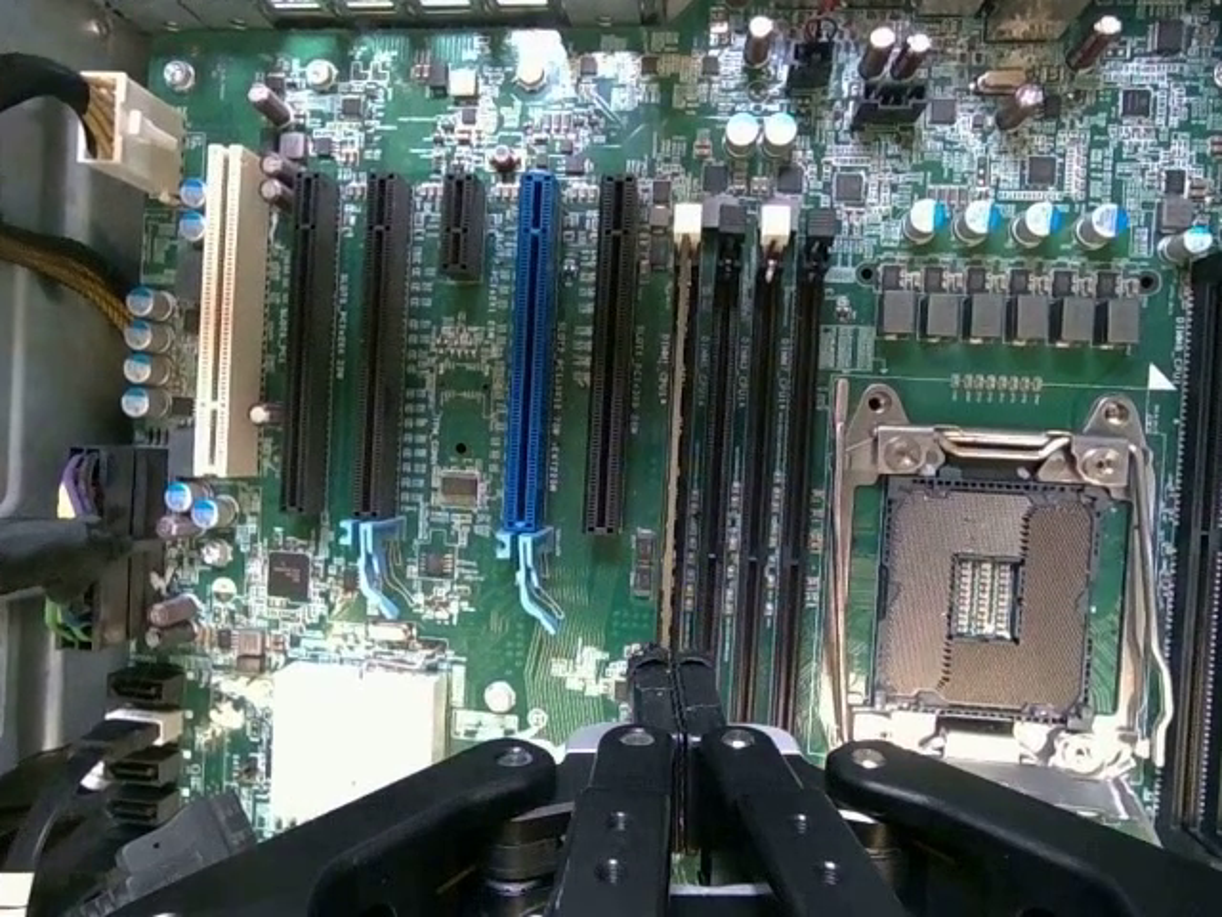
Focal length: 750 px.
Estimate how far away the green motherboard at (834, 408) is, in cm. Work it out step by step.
Actual size ≈ 23.0 cm
Edges: (258, 423), (1180, 399)
Apparent size = √((1180 − 258)² + (423 − 399)²) = 922 px
Distance = focal length × actual size / apparent size = 750 × 23.0 / 922 = 18.7 cm
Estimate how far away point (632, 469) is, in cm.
19.5
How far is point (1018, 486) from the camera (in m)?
0.182
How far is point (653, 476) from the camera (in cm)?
19.4
